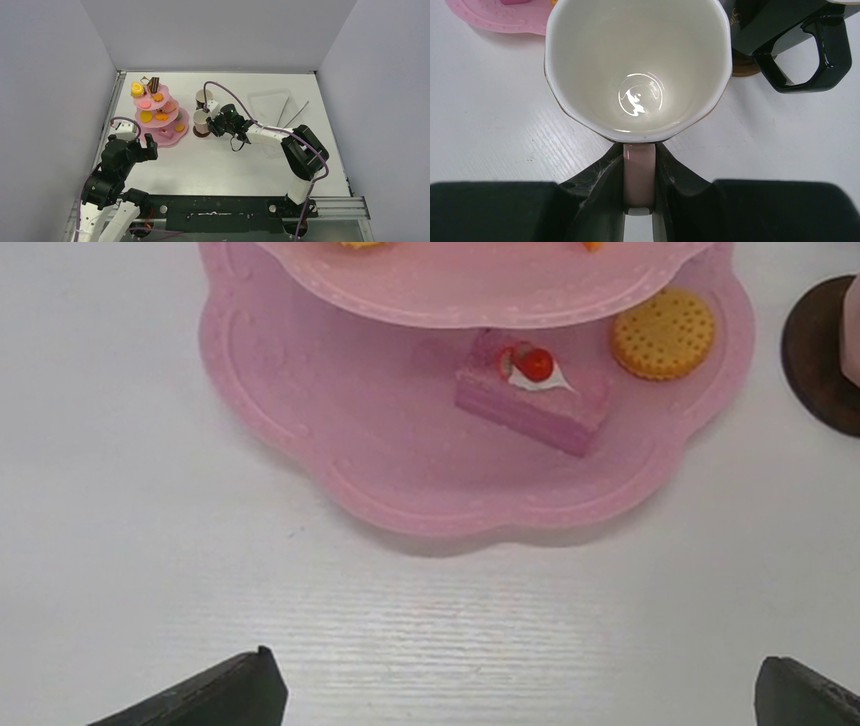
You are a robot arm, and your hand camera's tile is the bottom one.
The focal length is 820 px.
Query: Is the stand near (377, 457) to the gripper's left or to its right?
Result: left
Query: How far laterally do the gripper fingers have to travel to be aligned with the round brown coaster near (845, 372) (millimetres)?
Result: right 147 millimetres
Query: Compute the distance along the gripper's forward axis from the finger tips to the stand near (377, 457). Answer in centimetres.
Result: 19.0 centimetres
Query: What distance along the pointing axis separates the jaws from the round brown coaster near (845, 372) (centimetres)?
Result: 24.5 centimetres
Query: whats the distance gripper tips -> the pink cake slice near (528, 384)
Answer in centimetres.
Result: 22.1 centimetres
